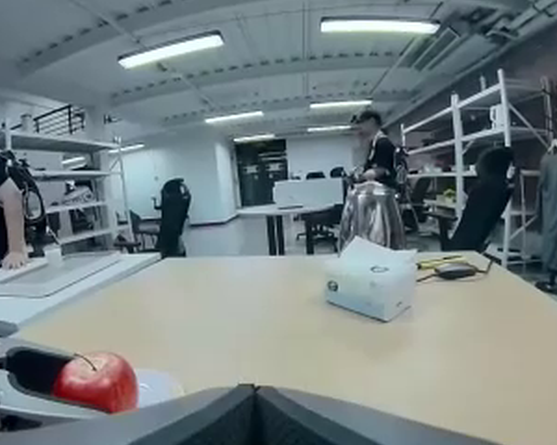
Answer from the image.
Looking at the spot at pixel (119, 119) and the spot at pixel (142, 282), the one further back is the spot at pixel (119, 119).
Relative to the camera, the spot at pixel (461, 258) sits at a depth of 0.7 metres.
From the spot at pixel (453, 356) to the spot at pixel (442, 156) it is 4.7 metres.
Comparing the spot at pixel (453, 356) with the spot at pixel (450, 38), the nearer to the camera is the spot at pixel (453, 356).
The camera depth at the spot at pixel (210, 0) is 2.2 metres.
The distance from the spot at pixel (119, 119) to the spot at pixel (142, 282) is 5.2 metres.
The 3D distance between the spot at pixel (461, 258) and the spot at pixel (210, 0) comes to 2.9 metres.
The spot at pixel (442, 156) sits 4.1 metres from the camera.
